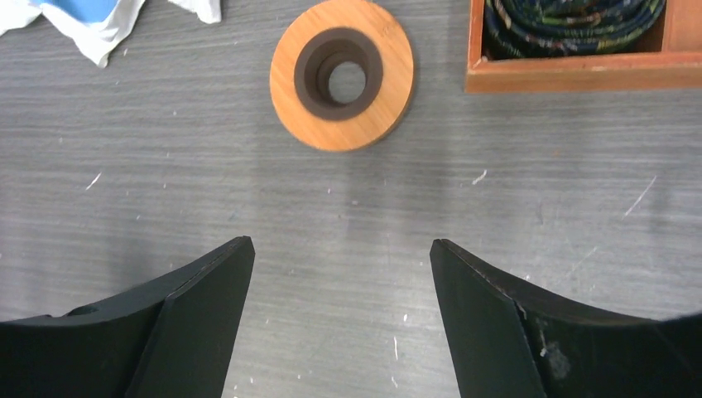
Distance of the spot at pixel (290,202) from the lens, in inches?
approximately 11.0 in
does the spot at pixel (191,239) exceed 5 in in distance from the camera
yes
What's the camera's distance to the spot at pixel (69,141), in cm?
approximately 34.0 cm
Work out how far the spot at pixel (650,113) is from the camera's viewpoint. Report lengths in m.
approximately 0.209 m
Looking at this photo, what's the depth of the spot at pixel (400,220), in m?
approximately 0.256 m
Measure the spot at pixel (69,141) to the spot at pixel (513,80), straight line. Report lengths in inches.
approximately 15.2 in
